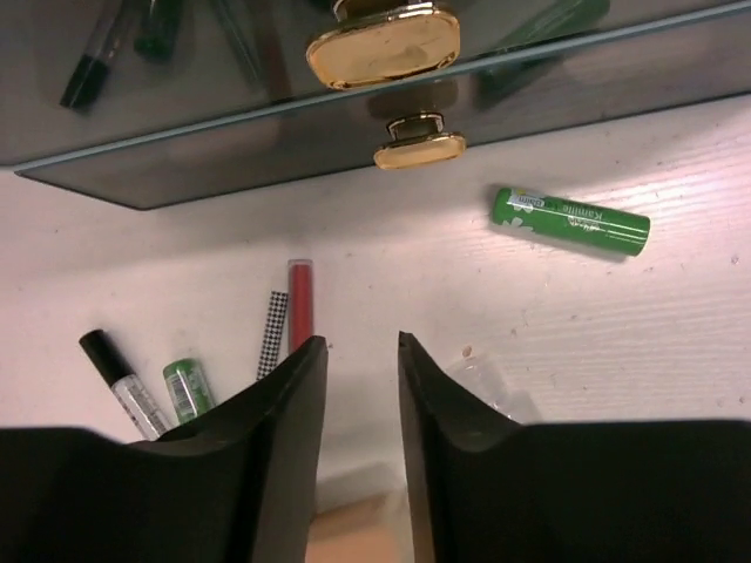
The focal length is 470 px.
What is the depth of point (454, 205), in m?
0.234
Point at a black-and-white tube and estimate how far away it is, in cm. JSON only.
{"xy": [123, 381], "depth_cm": 25.6}
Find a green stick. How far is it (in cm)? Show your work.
Pixel: (569, 221)
Endpoints: (491, 203), (647, 238)
Size in the image = √((647 - 491)² + (238 - 203)²) = 160 px
Real size ≈ 6.9 cm
Distance = focal length × real size / size in the image = 470 × 6.9 / 160 = 20.3 cm
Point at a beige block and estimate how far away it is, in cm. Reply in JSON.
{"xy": [356, 534], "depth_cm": 20.6}
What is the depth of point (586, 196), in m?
0.223
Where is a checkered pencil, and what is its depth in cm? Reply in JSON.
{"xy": [272, 332], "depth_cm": 24.7}
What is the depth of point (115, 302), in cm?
26.8
